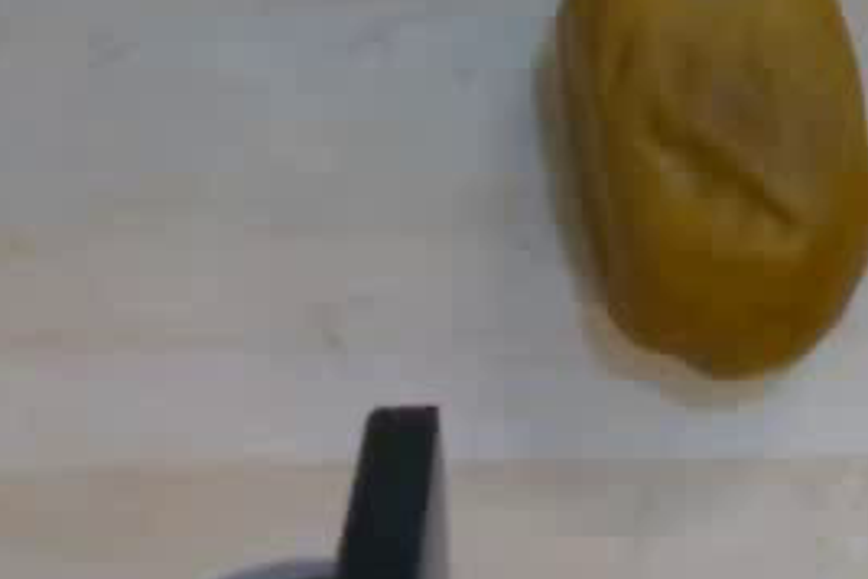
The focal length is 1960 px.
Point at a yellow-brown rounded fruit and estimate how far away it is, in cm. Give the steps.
Location: (703, 40)
Opposite edges: (574, 154), (861, 100)
Size in the image = √((861 − 574)² + (154 − 100)²) = 292 px
True size ≈ 5.3 cm
Distance from the camera = focal length × true size ÷ size in the image = 1960 × 5.3 ÷ 292 = 35.6 cm
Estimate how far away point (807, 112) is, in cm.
34.4
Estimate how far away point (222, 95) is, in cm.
41.6
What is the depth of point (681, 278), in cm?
34.3
